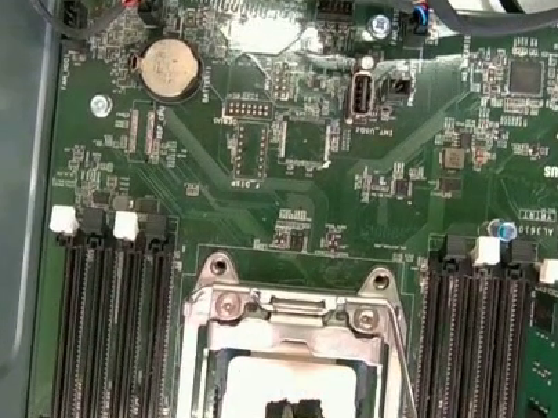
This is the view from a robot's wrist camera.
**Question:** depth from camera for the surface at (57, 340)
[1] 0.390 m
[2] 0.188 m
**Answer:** 2

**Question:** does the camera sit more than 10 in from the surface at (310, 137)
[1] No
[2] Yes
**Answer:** 1

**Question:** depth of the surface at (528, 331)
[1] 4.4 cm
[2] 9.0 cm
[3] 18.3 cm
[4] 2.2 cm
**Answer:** 3

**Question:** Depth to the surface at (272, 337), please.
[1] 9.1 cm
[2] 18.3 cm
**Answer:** 2

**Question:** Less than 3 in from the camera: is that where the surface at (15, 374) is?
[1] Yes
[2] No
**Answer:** 2

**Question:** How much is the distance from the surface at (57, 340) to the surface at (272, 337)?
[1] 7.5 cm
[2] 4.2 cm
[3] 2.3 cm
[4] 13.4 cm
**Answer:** 1

